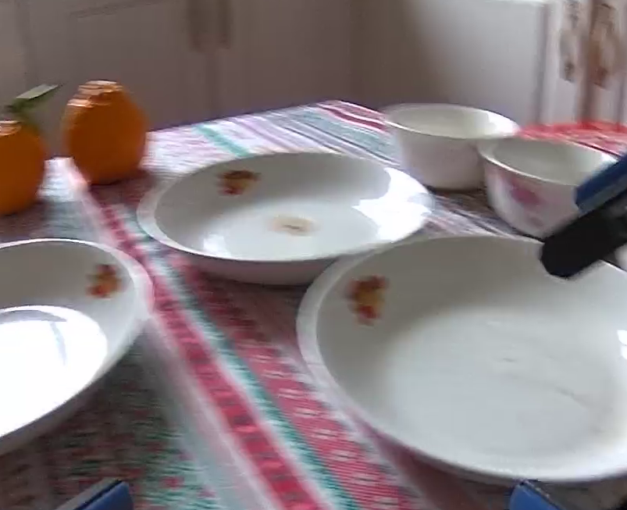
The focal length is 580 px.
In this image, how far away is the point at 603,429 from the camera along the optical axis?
21.4 cm

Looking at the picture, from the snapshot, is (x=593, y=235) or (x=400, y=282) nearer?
(x=593, y=235)

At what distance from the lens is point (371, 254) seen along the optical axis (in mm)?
299

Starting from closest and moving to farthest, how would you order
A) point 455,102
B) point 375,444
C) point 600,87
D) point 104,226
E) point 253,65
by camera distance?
point 375,444
point 104,226
point 600,87
point 455,102
point 253,65

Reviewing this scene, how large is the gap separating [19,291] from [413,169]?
30.3cm

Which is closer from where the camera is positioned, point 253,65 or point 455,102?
point 455,102

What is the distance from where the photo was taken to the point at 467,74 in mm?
1098

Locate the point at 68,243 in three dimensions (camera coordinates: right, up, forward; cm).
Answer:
(-14.4, 1.0, 32.3)

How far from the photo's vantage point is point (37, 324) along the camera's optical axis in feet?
0.994

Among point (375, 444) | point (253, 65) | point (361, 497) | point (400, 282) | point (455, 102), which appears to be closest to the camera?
point (361, 497)

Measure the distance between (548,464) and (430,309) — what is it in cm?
11.1

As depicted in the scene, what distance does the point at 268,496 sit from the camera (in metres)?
0.201

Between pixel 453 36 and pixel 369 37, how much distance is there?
273 mm

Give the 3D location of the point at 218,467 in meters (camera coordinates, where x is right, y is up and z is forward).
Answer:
(-0.038, -0.082, 0.214)

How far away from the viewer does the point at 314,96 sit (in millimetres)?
1360

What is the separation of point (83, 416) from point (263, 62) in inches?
44.47

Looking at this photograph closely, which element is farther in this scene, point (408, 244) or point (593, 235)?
point (408, 244)

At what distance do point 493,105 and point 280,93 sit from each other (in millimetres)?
489

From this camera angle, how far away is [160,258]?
1.219ft

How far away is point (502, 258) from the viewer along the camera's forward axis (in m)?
0.310

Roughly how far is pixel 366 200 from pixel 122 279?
7.55 inches

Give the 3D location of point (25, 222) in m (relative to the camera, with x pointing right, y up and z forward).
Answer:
(-0.239, 0.034, 0.444)

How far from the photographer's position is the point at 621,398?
0.228 metres
